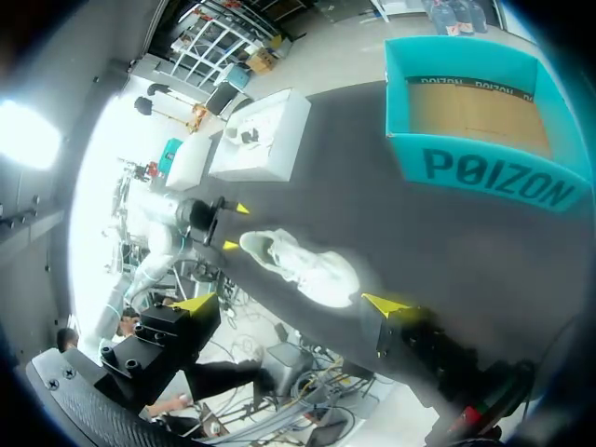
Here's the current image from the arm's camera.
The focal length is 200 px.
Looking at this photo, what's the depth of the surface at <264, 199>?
61.8 centimeters
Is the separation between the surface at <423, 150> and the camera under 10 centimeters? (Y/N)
N
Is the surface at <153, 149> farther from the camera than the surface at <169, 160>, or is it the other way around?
the surface at <153, 149>
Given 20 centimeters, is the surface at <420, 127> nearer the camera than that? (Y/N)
N
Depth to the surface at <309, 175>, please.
51.3 centimeters
